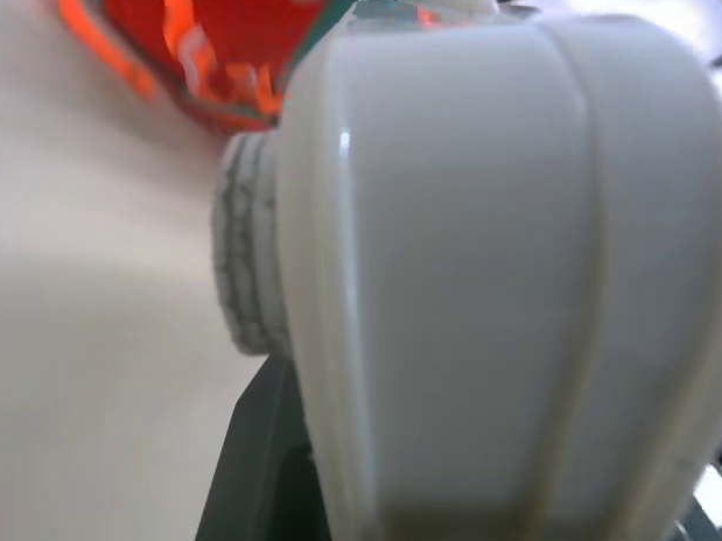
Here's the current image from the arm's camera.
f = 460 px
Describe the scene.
A smooth, pale object with rounded edges and a ridged round part on its side fills much of the view. Behind it is a plain light surface, with something brightly coloured and patterned near the top. A dark shape shows below the pale object, and the image is somewhat blurry.
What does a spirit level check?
Whether a surface is level or plumb
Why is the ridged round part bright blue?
The ridged round part is actually pale grey or off-white, not blue.
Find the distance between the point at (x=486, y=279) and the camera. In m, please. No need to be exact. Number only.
0.05
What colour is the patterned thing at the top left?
Red and orange, with some green
